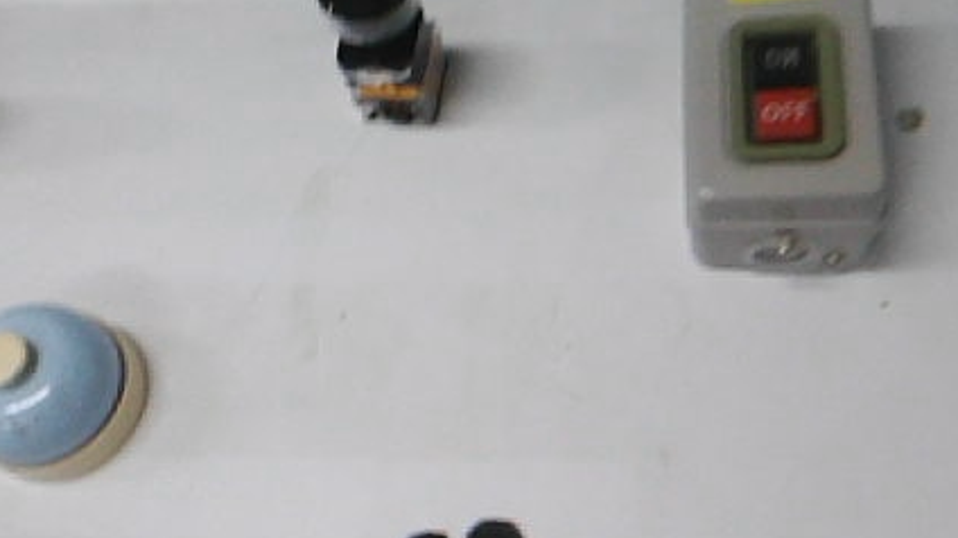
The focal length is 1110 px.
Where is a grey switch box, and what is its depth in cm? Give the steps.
Location: (780, 75)
Edge pixels: (686, 115), (878, 107)
Apparent size = sqrt((878 - 686)^2 + (115 - 107)^2) = 192 px
Actual size: about 5.7 cm
Distance from the camera = focal length * actual size / apparent size = 1110 * 5.7 / 192 = 33.0 cm
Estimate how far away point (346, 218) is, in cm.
41.4
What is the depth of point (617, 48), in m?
0.427
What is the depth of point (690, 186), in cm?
34.5
